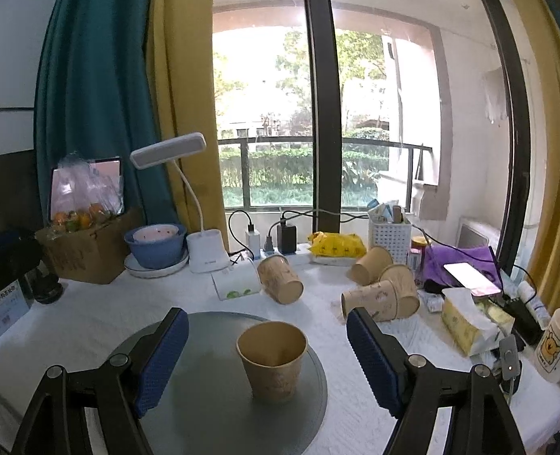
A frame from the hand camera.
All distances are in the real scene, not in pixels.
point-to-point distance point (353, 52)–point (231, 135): 135.4 cm.
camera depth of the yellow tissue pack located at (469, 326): 25.9 cm.
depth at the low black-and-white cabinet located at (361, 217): Not found.
